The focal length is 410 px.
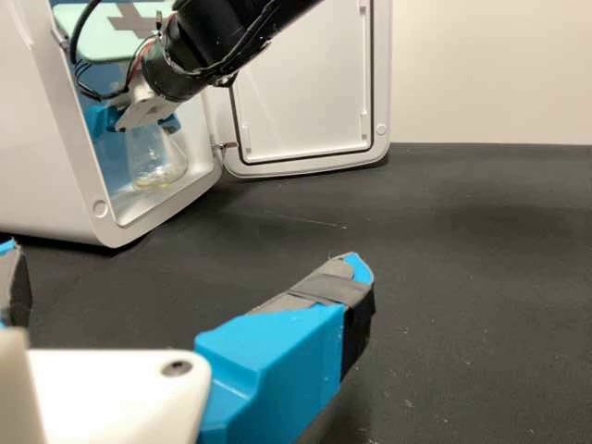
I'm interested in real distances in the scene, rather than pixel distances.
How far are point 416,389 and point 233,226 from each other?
0.307 metres

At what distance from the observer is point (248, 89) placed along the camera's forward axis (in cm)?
60.9

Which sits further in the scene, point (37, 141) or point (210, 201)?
point (210, 201)

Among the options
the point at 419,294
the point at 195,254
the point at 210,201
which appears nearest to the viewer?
the point at 419,294

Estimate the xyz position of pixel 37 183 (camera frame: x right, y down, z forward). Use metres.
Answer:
(-0.265, -0.041, 0.434)

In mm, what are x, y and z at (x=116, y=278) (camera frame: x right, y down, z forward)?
(-180, 56, 421)

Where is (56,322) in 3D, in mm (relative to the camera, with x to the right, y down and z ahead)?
(-205, 86, 363)

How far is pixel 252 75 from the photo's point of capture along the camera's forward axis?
1.974ft

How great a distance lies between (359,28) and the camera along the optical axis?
1.917 feet

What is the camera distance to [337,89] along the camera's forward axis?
0.619 m

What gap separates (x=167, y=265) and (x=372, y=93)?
0.394 m

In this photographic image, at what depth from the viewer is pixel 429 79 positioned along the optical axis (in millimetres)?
713

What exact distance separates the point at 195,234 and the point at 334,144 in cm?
27.5

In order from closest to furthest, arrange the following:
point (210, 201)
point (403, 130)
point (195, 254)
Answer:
point (195, 254)
point (210, 201)
point (403, 130)

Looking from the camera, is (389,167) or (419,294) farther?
(389,167)

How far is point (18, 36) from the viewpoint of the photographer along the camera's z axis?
357 mm

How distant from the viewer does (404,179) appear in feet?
1.975

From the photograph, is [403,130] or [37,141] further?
[403,130]

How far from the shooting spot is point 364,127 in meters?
0.645

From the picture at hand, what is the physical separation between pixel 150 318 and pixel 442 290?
0.251m

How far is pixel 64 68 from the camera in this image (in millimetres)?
383

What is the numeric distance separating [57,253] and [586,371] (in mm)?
511

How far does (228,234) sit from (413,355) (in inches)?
10.59
